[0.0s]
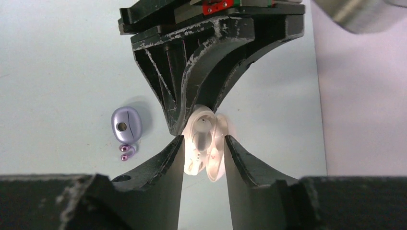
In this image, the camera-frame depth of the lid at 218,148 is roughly 16.8 centimeters.
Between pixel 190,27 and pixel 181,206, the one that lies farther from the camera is pixel 181,206.
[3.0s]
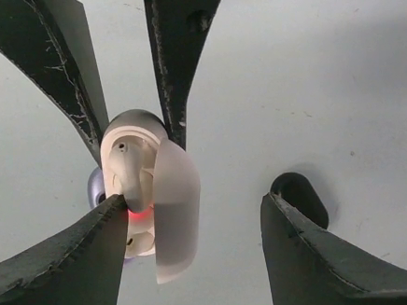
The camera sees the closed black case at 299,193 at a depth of 36.5 centimeters.
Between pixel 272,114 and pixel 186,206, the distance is 26.4 centimeters.
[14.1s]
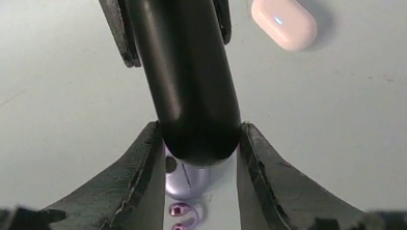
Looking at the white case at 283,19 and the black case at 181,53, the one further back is the white case.
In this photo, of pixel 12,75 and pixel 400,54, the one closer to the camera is pixel 400,54.
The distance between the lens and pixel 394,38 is 39.6 centimeters.
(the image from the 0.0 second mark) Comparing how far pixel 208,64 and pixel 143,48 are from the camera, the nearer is pixel 208,64.
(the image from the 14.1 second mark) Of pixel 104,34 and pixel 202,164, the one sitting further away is pixel 104,34.
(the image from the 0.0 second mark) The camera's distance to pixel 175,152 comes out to 10.6 centimeters.
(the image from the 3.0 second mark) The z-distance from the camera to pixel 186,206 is 13.9 centimeters.
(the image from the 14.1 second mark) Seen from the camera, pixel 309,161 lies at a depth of 39.2 centimeters.
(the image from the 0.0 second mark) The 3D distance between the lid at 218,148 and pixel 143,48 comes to 9.7 centimeters.
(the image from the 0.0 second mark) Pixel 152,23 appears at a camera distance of 13.4 centimeters.
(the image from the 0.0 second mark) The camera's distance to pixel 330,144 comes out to 53.9 centimeters.
